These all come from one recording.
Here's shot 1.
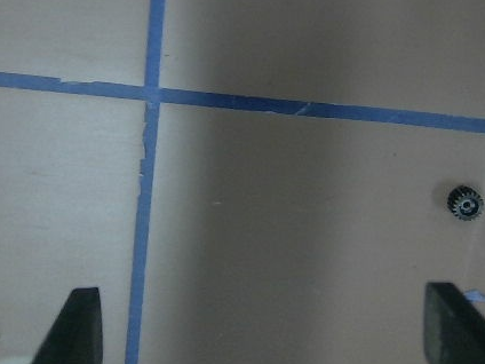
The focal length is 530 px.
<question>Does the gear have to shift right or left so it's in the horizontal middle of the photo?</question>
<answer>left</answer>
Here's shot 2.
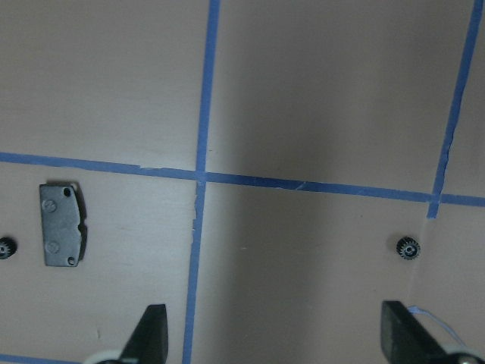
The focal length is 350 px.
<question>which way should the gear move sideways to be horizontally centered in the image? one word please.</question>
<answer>left</answer>
